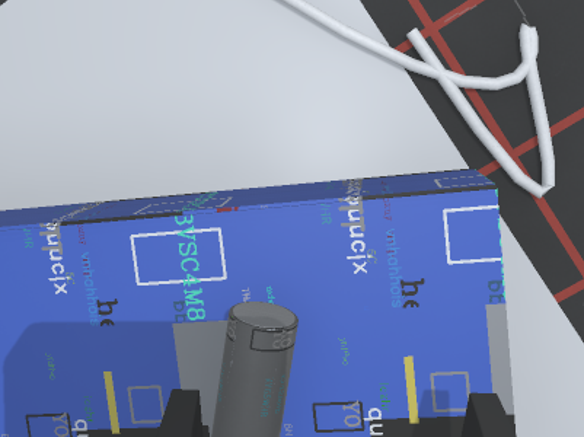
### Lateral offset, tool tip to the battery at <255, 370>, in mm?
19 millimeters to the left

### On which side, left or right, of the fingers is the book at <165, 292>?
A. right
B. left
B.

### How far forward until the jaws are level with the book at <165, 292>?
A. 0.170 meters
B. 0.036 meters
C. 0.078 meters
B.

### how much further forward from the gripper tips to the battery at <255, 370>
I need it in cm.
1.1 centimeters

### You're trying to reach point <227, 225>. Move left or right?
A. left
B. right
A.

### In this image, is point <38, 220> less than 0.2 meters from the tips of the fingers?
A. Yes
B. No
A.

